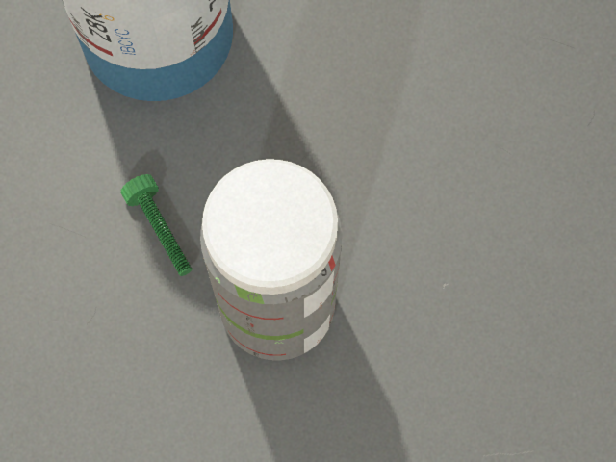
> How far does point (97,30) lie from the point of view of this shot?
55.6 centimetres, roughly.
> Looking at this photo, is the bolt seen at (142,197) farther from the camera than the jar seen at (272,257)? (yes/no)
Yes.
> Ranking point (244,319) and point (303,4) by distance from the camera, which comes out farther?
I think point (303,4).
